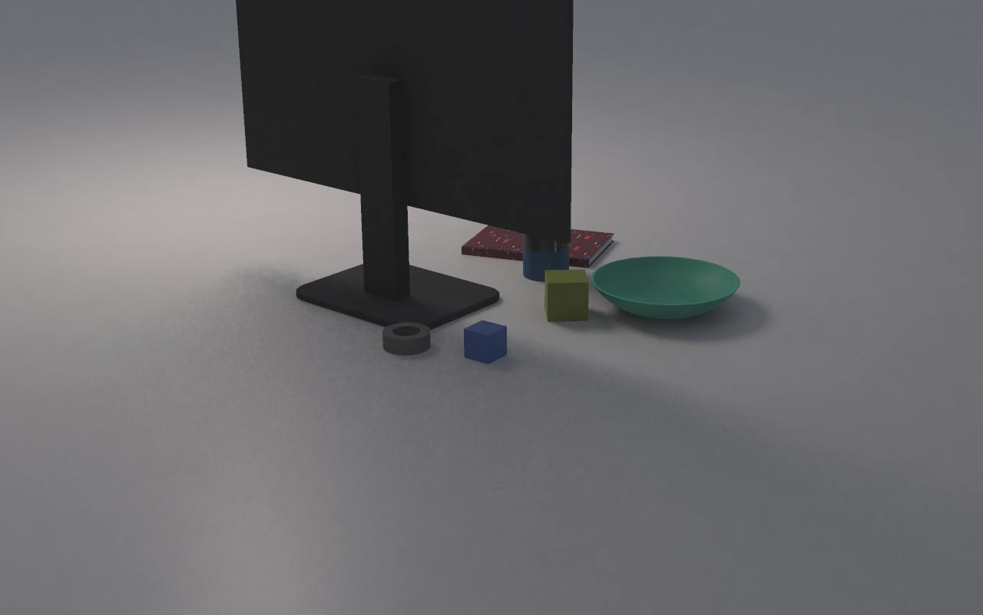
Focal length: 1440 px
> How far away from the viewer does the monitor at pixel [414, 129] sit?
1.70 m
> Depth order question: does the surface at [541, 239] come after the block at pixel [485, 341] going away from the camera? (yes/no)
Yes
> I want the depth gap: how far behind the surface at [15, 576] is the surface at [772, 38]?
2.37 m
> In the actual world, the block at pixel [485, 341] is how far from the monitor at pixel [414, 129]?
0.28 m
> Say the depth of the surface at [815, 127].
2.66 m
